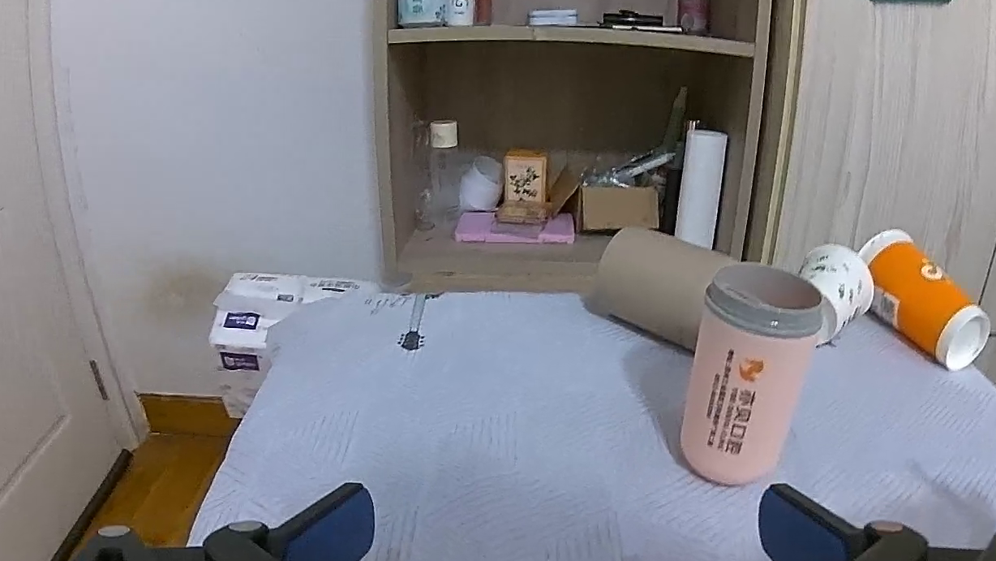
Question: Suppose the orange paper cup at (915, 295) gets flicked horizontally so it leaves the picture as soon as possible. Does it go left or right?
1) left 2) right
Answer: 2) right

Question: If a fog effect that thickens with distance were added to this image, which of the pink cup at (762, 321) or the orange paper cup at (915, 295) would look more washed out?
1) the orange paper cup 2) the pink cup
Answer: 1) the orange paper cup

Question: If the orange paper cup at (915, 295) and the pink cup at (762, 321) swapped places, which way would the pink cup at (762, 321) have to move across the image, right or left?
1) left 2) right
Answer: 2) right

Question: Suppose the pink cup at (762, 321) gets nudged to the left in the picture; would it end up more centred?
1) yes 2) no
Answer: 1) yes

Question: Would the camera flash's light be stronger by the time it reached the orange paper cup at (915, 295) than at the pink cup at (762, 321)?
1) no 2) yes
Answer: 1) no

